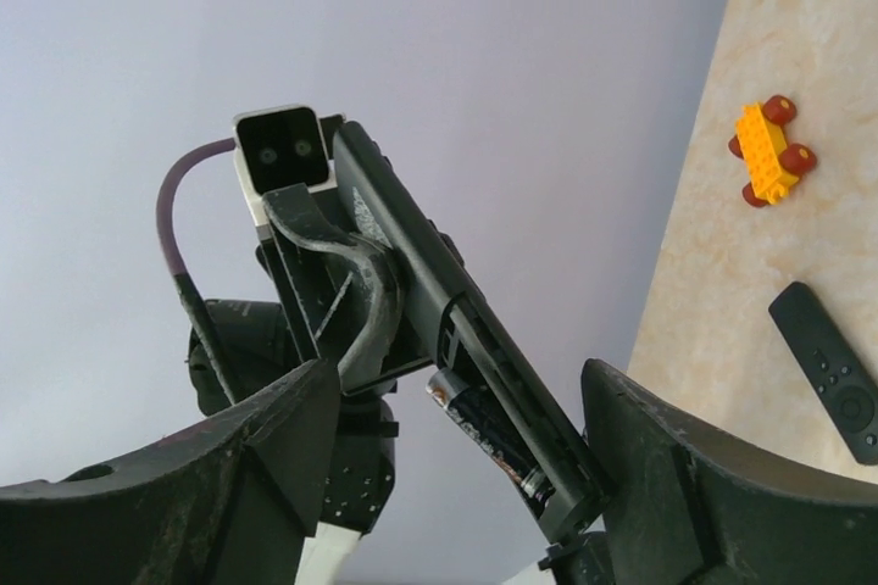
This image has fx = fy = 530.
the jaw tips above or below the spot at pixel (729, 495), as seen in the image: Above.
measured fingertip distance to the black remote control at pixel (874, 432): 34.6cm.
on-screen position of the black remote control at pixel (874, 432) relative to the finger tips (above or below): Below.
